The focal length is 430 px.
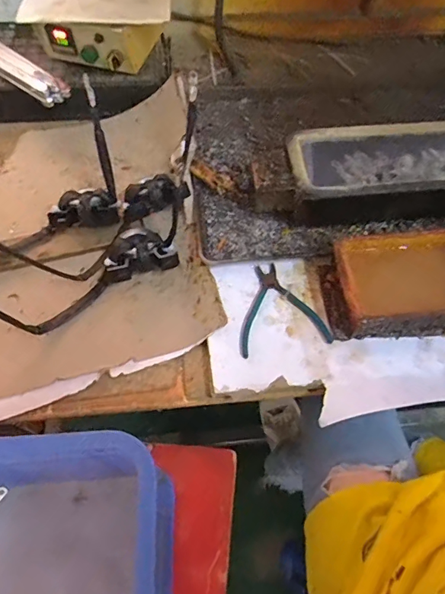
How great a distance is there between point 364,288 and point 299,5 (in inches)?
29.27

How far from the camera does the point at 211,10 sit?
90.2 cm

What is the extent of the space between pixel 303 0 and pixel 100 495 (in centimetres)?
108.0

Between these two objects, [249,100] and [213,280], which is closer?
[213,280]

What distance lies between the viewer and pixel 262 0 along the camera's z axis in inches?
37.34

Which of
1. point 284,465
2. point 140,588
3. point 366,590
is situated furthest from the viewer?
point 284,465

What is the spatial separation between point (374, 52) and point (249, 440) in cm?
101.7

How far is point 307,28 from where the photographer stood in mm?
1023

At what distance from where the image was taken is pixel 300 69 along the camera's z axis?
93.4 centimetres

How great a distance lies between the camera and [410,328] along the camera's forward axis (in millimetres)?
591

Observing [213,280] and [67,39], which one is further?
[67,39]

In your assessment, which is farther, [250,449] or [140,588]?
[250,449]

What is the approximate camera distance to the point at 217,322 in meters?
0.600

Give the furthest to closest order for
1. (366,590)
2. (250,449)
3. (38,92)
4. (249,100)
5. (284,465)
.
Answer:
1. (250,449)
2. (284,465)
3. (249,100)
4. (38,92)
5. (366,590)

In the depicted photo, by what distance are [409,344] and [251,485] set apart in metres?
0.777

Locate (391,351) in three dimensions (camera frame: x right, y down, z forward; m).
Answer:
(0.237, 0.074, 0.591)

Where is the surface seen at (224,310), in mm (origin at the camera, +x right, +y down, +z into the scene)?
(3, 17, 605)

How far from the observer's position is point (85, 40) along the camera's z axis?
2.698 ft

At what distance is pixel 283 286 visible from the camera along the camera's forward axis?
645mm

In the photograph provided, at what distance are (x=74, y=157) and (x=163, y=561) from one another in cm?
66.1

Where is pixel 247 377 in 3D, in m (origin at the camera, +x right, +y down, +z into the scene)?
(0.034, 0.105, 0.571)

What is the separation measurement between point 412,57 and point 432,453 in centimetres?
88.9

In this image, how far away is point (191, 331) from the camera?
2.030ft
